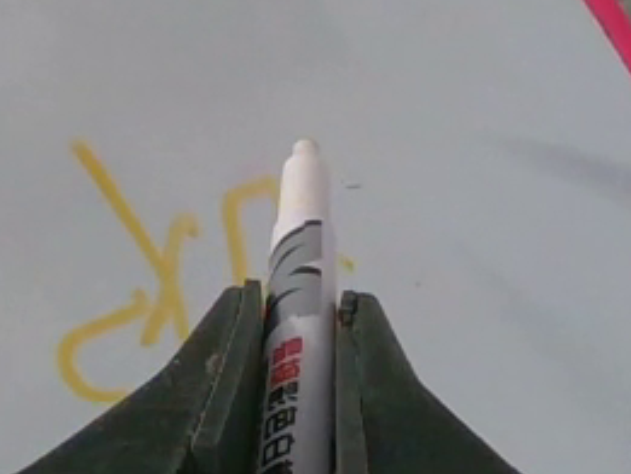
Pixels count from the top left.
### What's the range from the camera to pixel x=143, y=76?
Close to 0.22 m.

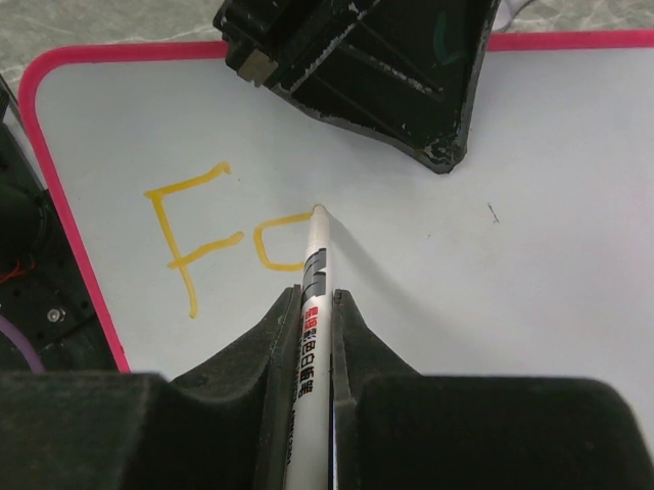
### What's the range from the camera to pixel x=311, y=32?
Close to 0.11 m.

